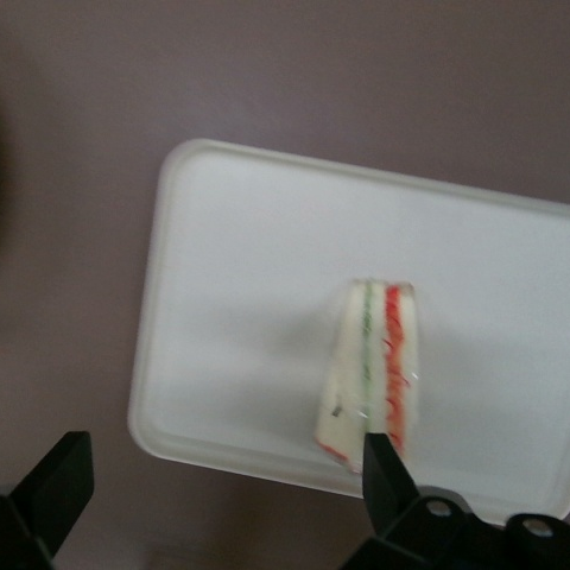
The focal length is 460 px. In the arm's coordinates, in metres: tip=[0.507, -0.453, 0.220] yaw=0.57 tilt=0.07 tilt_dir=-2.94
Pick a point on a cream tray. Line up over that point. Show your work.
Cream tray: at (239, 297)
Spot straight below the gripper: (266, 318)
Error right in the picture ≈ -0.022 m
Error up in the picture ≈ 0.017 m
Picture right, in the arm's axes = (cos(yaw), sin(yaw)) = (cos(0.57), sin(0.57)) = (0.842, 0.540)
Picture up, in the arm's axes = (-sin(yaw), cos(yaw)) = (-0.540, 0.842)
Move = error right × picture right + error up × picture up = -0.022 × (0.842, 0.540) + 0.017 × (-0.540, 0.842) = (-0.028, 0.002) m
New position = tip + move = (0.507, -0.453) + (-0.028, 0.002) = (0.479, -0.451) m
Length of the move = √((-0.028)² + 0.002²) = 0.028 m
Already lined up (within 0.02 m)? 0.028 ≥ 0.02, so no
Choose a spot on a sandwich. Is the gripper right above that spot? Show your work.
Sandwich: at (372, 380)
Spot straight below the gripper: (266, 318)
Error right in the picture ≈ 0.087 m
Error up in the picture ≈ -0.052 m
Picture right, in the arm's axes = (cos(yaw), sin(yaw)) = (cos(0.57), sin(0.57)) = (0.842, 0.540)
Picture up, in the arm's axes = (-sin(yaw), cos(yaw)) = (-0.540, 0.842)
Move = error right × picture right + error up × picture up = 0.087 × (0.842, 0.540) + (-0.052) × (-0.540, 0.842) = (0.101, 0.003) m
New position = tip + move = (0.507, -0.453) + (0.101, 0.003) = (0.608, -0.450) m
Length of the move = √(0.101² + 0.003²) = 0.101 m
Lined up (within 0.02 m)? 0.101 ≥ 0.02, so no
